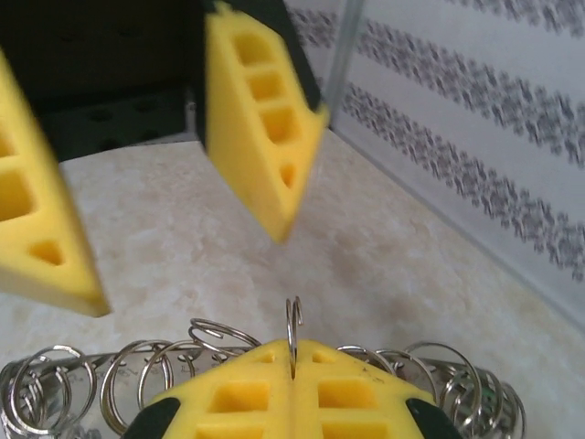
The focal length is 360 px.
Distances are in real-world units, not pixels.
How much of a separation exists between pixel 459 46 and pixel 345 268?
41.8 centimetres

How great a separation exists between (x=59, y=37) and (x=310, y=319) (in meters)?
0.365

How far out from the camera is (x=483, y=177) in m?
0.592

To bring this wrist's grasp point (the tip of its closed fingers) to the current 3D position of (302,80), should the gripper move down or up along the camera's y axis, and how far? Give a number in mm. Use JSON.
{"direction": "up", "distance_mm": 76}

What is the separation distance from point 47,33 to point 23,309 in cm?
36.5

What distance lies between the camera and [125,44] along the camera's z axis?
11.2 cm

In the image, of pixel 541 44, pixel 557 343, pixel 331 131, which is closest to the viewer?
pixel 557 343

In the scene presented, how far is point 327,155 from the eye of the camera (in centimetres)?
75.1

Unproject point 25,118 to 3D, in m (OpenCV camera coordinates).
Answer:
(-0.057, -0.023, 0.076)

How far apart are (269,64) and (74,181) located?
546 mm

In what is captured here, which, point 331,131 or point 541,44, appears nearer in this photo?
point 541,44

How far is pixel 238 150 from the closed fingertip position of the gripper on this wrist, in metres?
0.063

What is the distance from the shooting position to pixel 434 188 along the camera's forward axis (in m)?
0.679

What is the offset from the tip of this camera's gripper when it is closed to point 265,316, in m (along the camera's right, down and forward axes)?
(-0.031, 0.071, 0.315)

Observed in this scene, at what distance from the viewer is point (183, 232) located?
49.5 cm

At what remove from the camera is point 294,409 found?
0.061 metres

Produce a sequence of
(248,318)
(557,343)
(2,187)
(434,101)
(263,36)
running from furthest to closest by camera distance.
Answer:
(434,101) > (557,343) > (248,318) > (263,36) > (2,187)

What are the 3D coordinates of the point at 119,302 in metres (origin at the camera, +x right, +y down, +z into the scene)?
(-0.189, 0.086, 0.390)

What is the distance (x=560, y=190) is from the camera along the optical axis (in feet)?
1.633

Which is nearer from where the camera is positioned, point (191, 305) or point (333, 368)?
point (333, 368)

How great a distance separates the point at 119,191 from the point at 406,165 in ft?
1.743

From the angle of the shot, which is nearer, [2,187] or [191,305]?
[2,187]

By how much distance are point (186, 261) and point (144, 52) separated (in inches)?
14.29

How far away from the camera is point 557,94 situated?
481 mm

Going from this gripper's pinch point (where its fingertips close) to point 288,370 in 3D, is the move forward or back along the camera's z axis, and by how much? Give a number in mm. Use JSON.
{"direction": "back", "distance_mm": 20}

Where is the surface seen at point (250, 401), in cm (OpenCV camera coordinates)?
(-0.8, 3.6, 7.2)

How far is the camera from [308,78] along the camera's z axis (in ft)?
0.343
